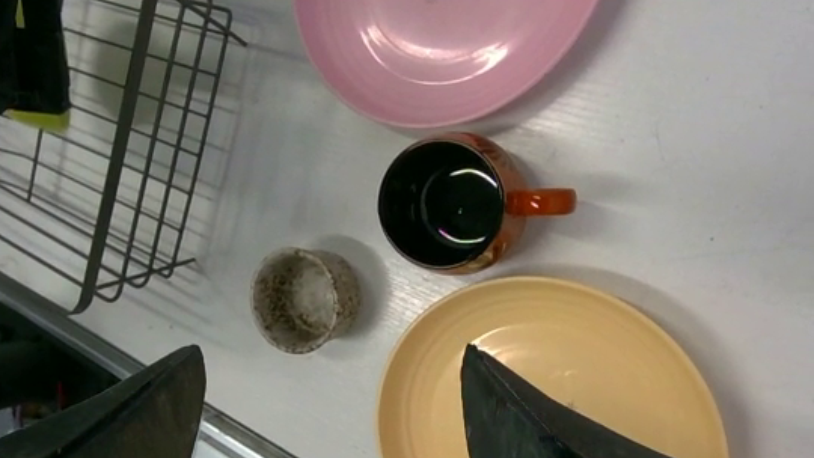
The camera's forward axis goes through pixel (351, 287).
The speckled beige cup's position minus the fingertip position, in camera axes x right, y up, z backward, units of centimetres: what is it?
(-2.9, 1.7, -28.7)
